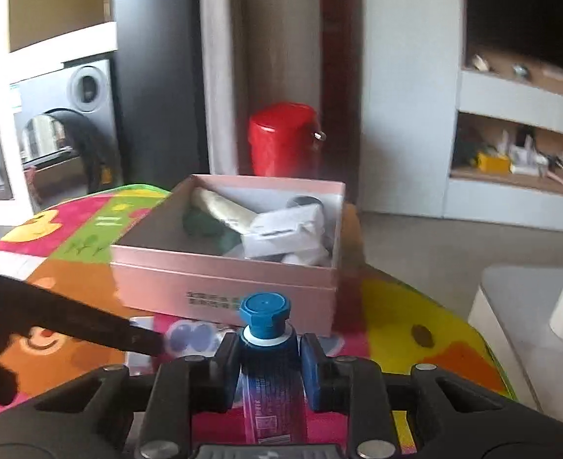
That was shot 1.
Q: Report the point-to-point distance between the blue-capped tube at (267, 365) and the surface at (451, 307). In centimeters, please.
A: 127
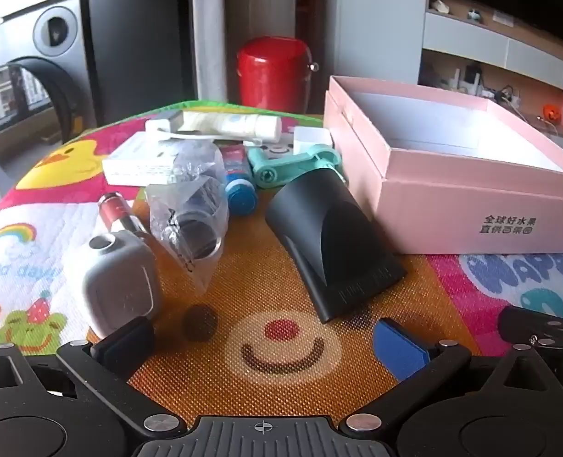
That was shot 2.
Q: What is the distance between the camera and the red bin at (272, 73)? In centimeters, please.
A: 105
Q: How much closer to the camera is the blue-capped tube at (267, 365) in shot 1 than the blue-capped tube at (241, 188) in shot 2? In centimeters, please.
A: 11
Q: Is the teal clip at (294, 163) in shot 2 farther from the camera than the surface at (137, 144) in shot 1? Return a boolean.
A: false
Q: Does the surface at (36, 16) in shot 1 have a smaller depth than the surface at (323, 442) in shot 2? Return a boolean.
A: false
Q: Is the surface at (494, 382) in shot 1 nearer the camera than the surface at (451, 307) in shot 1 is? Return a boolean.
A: true
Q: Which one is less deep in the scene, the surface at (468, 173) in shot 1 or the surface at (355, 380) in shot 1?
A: surface at (355, 380) in shot 1
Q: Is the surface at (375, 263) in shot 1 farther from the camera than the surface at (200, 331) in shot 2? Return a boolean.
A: true
